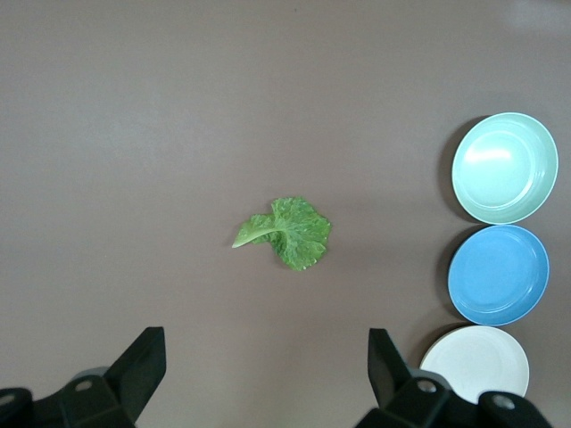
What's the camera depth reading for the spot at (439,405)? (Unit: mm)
96
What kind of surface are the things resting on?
They are on a plain, smooth greyish-brown surface.
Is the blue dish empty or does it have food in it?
It is empty.
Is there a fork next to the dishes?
No, there isn't.
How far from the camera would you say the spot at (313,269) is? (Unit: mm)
644
